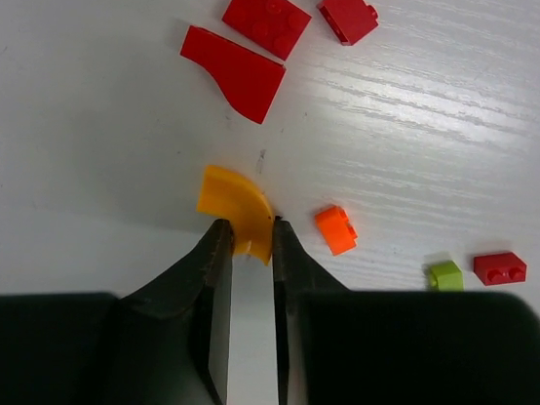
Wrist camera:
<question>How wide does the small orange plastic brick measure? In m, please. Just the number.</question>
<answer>0.011</answer>
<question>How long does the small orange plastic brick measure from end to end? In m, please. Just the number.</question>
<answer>0.017</answer>
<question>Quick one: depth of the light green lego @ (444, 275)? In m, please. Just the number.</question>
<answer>0.151</answer>
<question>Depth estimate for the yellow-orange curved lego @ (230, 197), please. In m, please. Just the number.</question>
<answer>0.143</answer>
